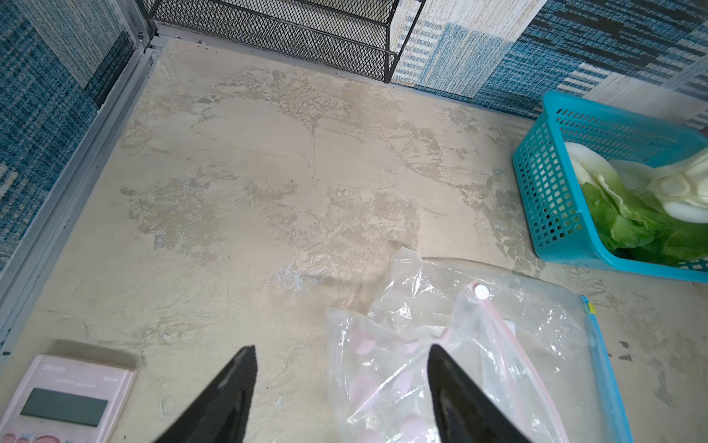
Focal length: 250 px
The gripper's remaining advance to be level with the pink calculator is 2.4 inches.
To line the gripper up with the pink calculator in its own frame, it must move 5.7 inches down.
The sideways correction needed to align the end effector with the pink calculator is 9.4 inches to the left.
